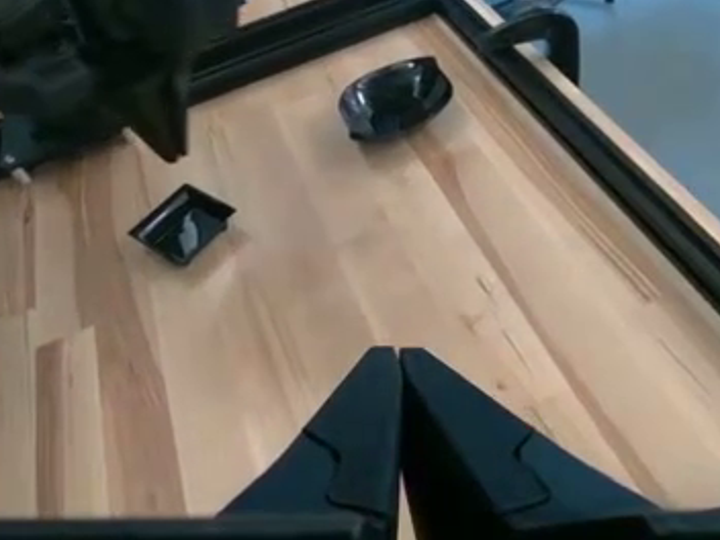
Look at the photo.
| the round plate at <395, 99> actual length | 8.9 cm |
